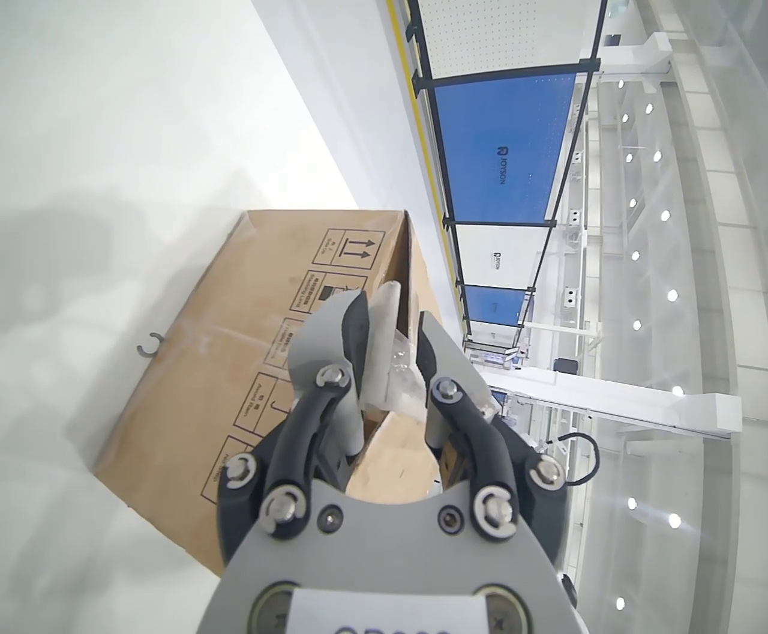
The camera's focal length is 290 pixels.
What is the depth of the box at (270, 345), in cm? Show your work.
True size ≈ 24.4 cm
Endpoints: (135, 510), (382, 211)
Size in the image = √((382 - 135)² + (510 - 211)²) = 388 px
Distance = focal length × true size / size in the image = 290 × 24.4 / 388 = 18.2 cm
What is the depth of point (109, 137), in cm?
16.5
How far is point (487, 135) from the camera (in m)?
2.179
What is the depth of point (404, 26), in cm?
166.6
